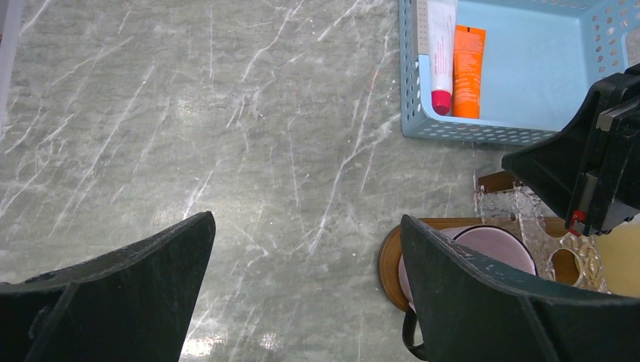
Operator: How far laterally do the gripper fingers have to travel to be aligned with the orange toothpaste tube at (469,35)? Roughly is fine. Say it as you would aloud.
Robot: right: nineteen centimetres
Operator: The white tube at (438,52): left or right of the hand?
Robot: right
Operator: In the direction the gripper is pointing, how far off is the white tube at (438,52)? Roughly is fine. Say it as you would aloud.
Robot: twenty-eight centimetres
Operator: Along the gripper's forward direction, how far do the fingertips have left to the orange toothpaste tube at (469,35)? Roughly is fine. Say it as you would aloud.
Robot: thirty-two centimetres
